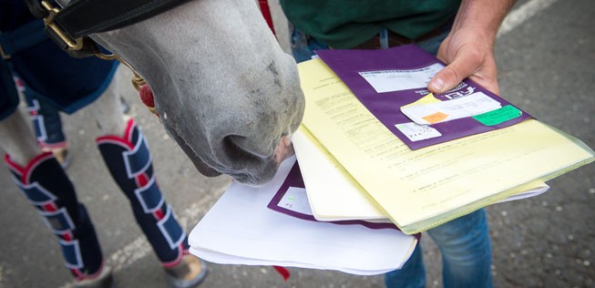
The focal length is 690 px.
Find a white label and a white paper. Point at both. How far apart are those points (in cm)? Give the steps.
White label: at (450, 108), depth ≈ 68.9 cm
White paper: at (291, 237), depth ≈ 63.0 cm
Gap in the image plane ≈ 20.0 cm
Depth gap = 68.9 − 63.0 = 5.9 cm
Total distance = √(gap in the image plane² + depth gap²) = √(20.0² + 5.9²) = 20.9 cm
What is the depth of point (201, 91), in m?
0.55
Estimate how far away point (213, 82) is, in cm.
54.1
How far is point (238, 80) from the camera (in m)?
0.54
